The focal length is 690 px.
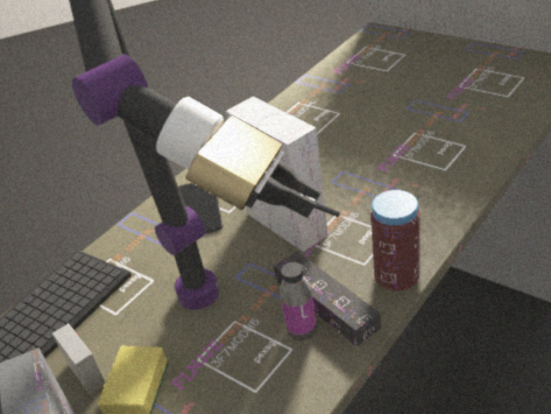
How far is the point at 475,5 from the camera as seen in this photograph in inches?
64.87

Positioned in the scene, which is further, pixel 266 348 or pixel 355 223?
pixel 355 223

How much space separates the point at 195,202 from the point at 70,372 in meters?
0.413

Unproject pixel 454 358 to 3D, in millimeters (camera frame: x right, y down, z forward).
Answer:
(504, 425, 1927)

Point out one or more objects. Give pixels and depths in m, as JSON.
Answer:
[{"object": "box", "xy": [336, 302], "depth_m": 1.033}, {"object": "jar", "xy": [396, 240], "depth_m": 1.012}, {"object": "bottle", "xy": [297, 303], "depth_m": 0.982}]

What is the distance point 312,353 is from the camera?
1010mm

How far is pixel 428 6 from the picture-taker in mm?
1727

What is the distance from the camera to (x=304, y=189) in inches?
27.92

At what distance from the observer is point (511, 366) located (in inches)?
74.04

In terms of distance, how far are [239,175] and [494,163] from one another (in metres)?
0.796

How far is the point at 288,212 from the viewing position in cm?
115.6

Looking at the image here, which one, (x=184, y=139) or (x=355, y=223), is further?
(x=355, y=223)

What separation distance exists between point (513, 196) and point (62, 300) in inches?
50.20

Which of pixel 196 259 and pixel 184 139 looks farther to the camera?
pixel 196 259

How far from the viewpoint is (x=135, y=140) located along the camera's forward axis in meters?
0.946

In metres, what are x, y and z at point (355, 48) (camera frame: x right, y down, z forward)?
(0.203, -0.401, 1.751)

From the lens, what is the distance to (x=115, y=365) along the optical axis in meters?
0.992

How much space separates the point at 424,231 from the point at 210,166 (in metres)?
0.629
